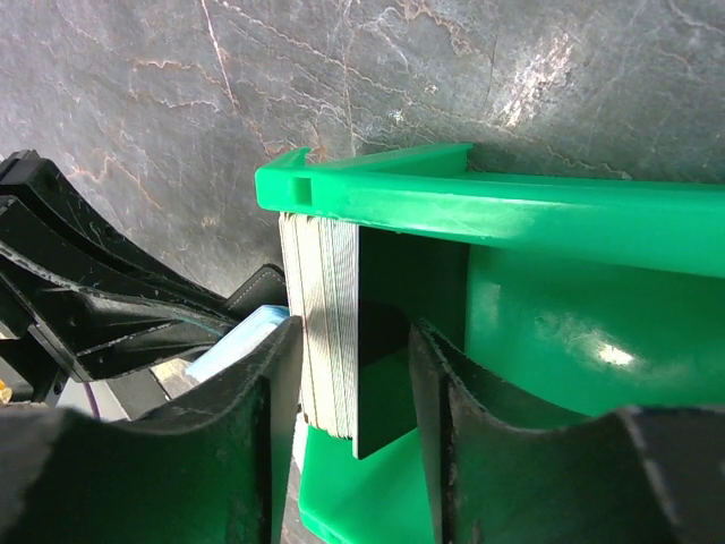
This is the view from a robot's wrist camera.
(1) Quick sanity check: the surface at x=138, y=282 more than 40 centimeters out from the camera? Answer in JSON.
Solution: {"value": false}
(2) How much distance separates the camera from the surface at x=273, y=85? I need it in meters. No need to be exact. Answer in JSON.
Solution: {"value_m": 0.21}
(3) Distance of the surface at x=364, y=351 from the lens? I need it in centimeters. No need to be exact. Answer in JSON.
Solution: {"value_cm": 14}
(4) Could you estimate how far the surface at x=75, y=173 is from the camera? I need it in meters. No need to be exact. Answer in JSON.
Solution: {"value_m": 0.39}
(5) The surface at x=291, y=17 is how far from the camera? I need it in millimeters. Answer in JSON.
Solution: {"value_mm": 188}
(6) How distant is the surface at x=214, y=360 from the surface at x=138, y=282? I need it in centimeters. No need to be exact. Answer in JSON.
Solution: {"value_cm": 5}
